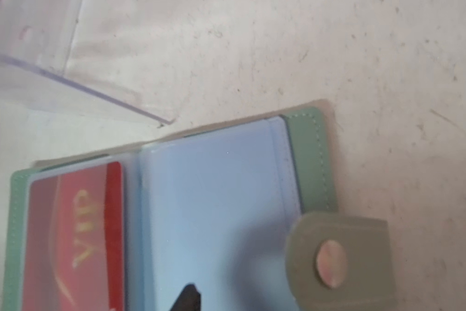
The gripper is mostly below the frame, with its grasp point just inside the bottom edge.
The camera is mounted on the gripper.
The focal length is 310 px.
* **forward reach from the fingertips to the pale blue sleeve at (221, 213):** 3.3 cm
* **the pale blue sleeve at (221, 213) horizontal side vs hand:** Left
